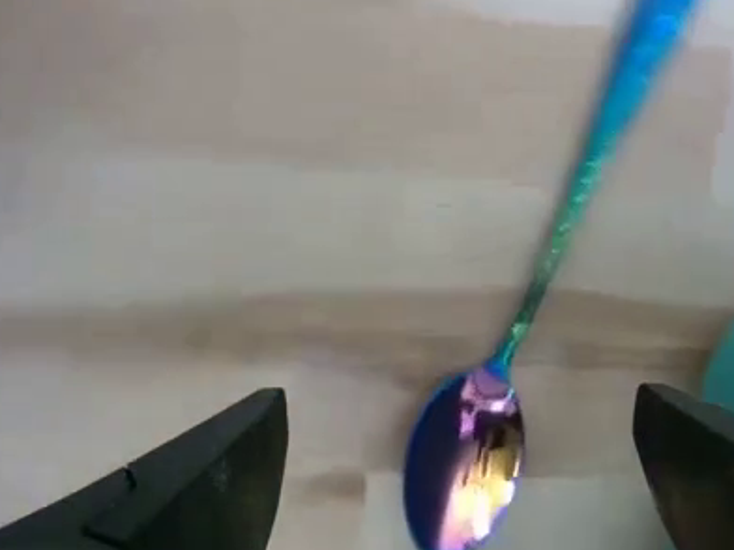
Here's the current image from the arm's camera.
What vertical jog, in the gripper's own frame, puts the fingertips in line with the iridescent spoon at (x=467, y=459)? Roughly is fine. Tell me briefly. The gripper should go 5 centimeters down.
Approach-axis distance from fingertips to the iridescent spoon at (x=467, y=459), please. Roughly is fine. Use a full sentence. The remaining forward travel before the fingers are even with the iridescent spoon at (x=467, y=459) is 6 centimeters.
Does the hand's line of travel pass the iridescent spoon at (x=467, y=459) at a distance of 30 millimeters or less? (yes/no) no
